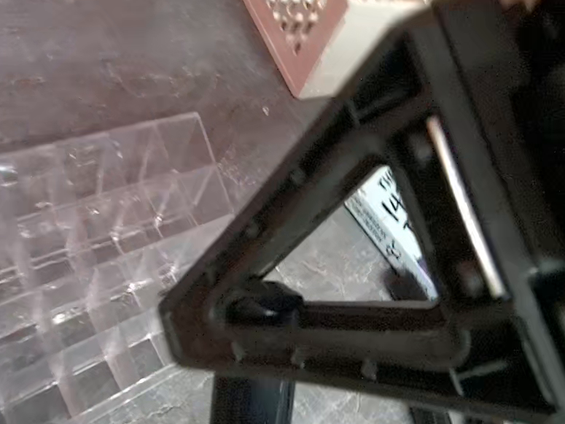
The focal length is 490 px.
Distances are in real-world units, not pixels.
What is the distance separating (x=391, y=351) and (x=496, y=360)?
17 mm

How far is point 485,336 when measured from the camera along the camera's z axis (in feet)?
0.257

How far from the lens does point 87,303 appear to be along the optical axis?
0.255m

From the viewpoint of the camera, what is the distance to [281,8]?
39.8 centimetres

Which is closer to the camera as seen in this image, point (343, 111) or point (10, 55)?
point (343, 111)

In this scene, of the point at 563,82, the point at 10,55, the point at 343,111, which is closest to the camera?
the point at 563,82

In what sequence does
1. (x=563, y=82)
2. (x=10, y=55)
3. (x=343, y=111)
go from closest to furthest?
(x=563, y=82) < (x=343, y=111) < (x=10, y=55)

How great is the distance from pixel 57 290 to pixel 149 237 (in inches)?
2.26

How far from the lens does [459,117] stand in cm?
7.5

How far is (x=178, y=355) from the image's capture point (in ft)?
0.354

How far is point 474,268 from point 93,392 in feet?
0.698

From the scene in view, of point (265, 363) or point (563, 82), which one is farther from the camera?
point (265, 363)

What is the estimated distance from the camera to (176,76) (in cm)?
35.9

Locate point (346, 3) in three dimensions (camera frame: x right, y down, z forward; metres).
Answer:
(0.044, -0.132, 0.340)

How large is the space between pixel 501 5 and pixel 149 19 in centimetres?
34.6

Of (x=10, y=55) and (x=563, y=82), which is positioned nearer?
(x=563, y=82)

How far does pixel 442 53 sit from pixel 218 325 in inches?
2.57

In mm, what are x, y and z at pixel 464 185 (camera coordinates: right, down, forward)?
(28, -4, 75)

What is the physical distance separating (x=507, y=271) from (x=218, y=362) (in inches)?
2.37

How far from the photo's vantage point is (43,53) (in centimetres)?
32.0

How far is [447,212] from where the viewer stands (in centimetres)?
8.2

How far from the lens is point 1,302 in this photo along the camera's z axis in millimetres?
238

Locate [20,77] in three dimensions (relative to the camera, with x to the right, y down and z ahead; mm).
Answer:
(-162, -77, 305)
